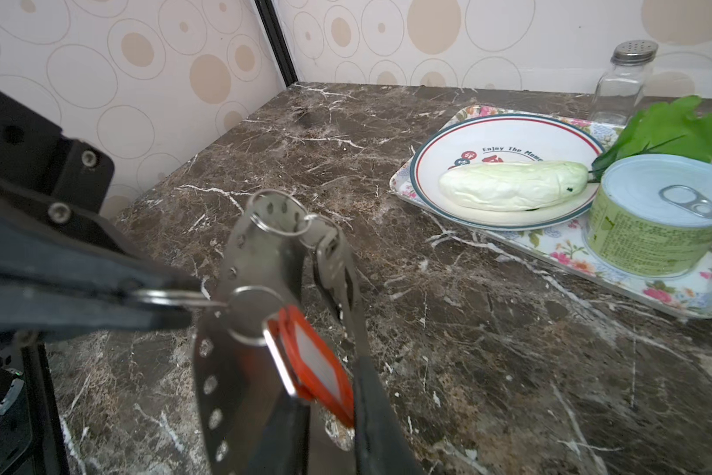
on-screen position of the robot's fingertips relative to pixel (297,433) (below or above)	Above
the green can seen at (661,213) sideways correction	Right: 0.24 m
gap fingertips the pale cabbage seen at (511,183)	0.27 m
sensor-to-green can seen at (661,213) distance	0.21 m
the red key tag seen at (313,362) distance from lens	0.08 m
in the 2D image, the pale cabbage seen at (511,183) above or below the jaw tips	Above
